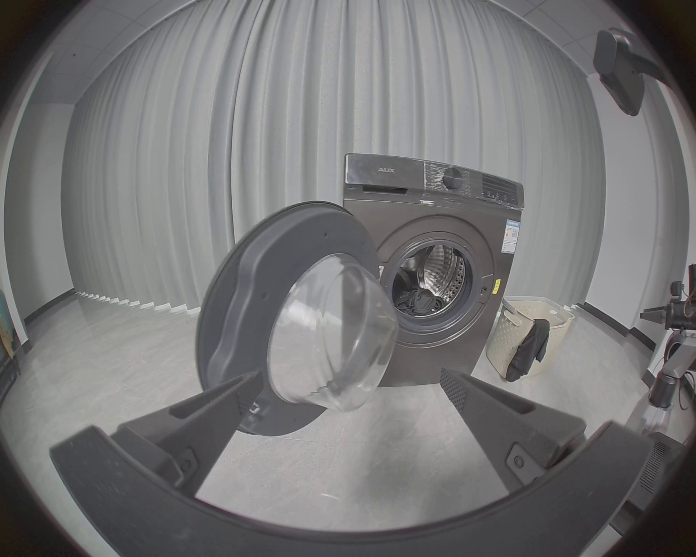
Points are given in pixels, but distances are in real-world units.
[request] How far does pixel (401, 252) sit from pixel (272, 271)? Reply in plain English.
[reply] Estimated: 0.415 m.
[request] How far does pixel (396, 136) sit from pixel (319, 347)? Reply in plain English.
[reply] Estimated: 1.129 m.
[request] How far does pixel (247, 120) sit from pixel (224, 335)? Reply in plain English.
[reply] Estimated: 1.183 m.
